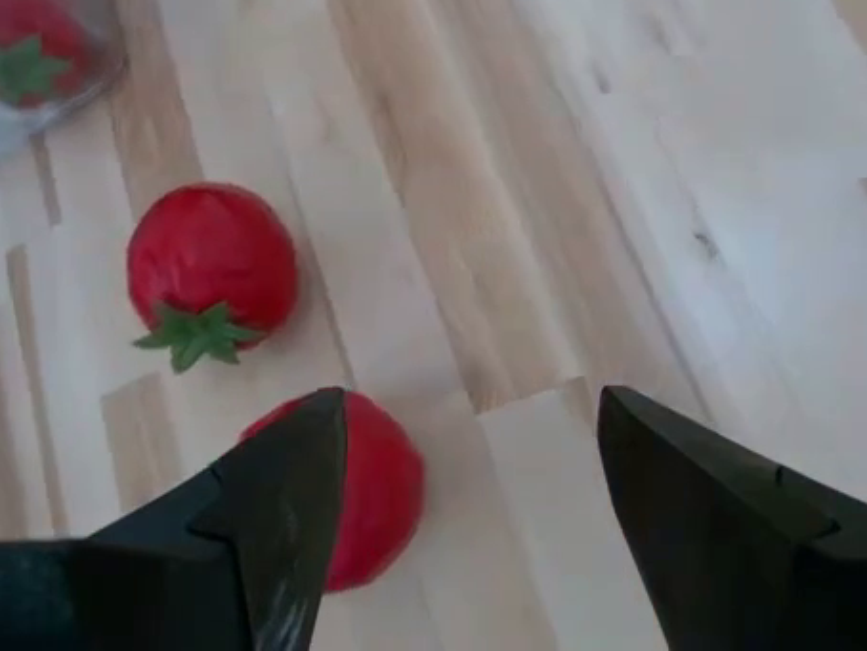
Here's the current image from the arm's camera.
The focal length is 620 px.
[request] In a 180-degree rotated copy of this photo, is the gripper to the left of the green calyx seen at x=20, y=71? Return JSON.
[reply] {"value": "yes"}
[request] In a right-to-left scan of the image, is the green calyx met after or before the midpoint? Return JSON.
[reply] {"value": "after"}
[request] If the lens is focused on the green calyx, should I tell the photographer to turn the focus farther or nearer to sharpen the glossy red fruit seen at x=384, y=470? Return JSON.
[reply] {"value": "nearer"}
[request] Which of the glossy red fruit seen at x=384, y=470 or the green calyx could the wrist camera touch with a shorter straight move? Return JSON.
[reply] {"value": "the glossy red fruit"}
